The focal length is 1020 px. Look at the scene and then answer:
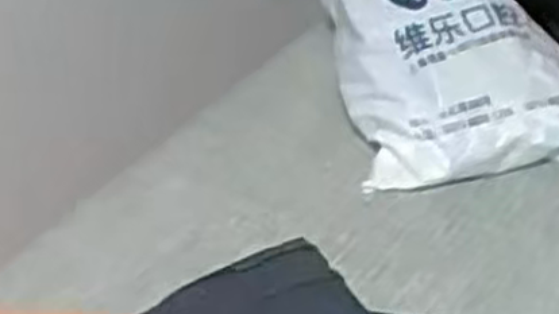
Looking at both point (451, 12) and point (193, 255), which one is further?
point (451, 12)

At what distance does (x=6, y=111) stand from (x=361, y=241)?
1.246 ft

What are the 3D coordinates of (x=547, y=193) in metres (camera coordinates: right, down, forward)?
(0.212, 0.029, 0.792)

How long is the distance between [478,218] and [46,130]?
419 mm

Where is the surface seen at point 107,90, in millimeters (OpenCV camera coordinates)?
(-147, -57, 925)

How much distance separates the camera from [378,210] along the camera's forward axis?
78.5cm

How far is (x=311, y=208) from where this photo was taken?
2.563ft

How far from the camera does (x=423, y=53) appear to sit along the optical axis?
845 mm

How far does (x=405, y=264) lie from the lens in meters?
0.738

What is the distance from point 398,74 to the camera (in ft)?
2.782

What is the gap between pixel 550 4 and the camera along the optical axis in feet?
2.900

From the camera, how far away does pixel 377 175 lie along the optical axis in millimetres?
803

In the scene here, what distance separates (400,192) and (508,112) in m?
0.111

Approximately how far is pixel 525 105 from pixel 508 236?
12.0cm

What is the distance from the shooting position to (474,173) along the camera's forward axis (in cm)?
80.7

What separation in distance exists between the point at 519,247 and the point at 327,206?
0.488 ft

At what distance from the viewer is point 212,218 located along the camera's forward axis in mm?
773

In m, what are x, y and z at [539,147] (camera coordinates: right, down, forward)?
(0.210, -0.008, 0.813)

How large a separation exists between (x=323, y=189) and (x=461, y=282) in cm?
13.6
